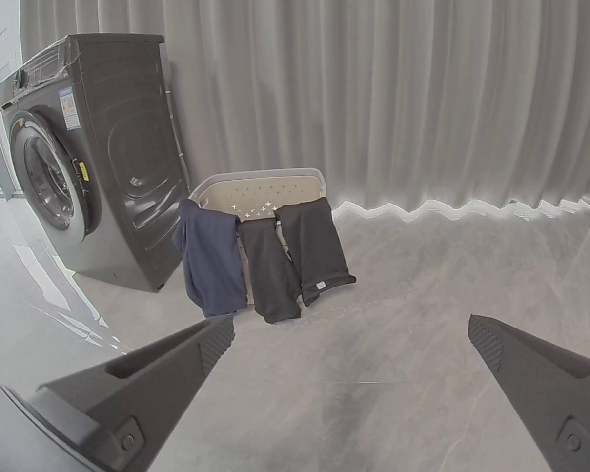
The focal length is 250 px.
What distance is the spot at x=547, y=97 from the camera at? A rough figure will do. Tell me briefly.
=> 65 cm from the camera.
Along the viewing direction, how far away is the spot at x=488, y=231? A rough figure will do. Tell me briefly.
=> 94 cm.
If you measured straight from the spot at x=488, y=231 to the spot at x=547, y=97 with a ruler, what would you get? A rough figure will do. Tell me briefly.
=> That's roughly 68 cm.
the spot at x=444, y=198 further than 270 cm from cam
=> nope
